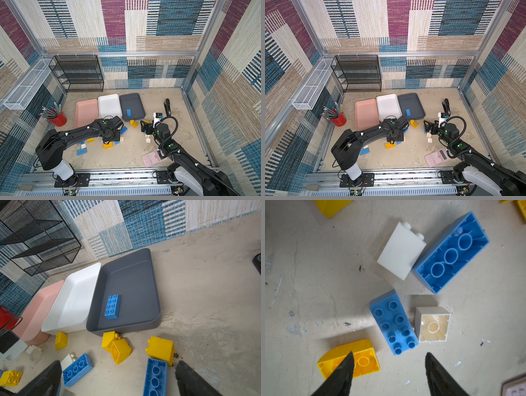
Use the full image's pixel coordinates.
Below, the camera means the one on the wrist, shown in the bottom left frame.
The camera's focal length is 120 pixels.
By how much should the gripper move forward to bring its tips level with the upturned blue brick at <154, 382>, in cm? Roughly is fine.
That'd be 5 centimeters.
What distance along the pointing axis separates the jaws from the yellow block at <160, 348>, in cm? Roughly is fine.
Close to 9 centimeters.
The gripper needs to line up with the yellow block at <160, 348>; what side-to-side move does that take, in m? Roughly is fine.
Close to 0.07 meters to the right.
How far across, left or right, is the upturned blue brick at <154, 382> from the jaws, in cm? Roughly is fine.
It's 6 centimeters to the right.
